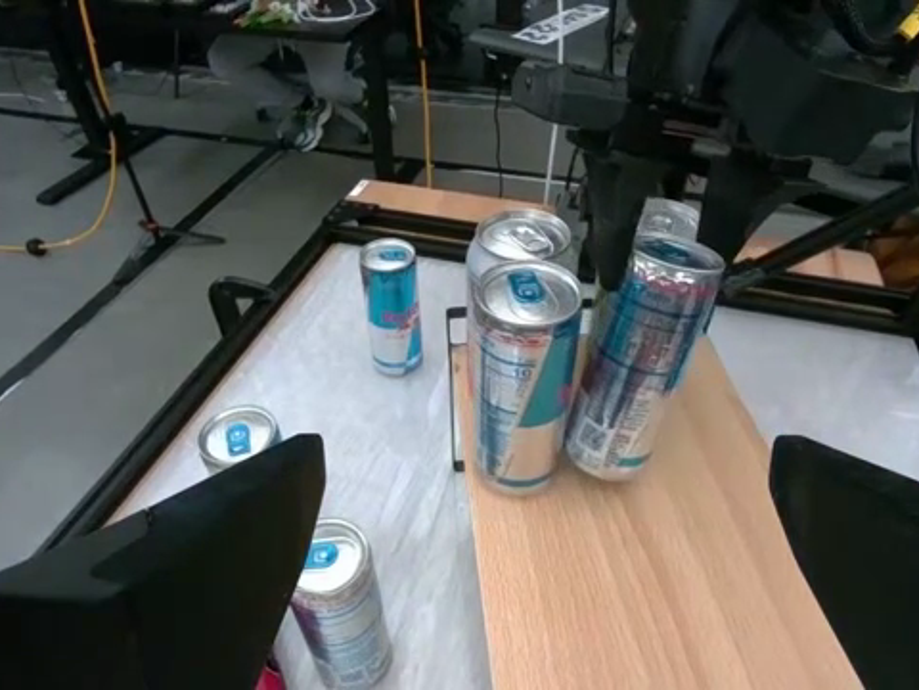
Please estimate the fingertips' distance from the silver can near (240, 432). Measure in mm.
It measures 358 mm.

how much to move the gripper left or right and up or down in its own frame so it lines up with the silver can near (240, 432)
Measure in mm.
Move the gripper 178 mm left and 139 mm down.

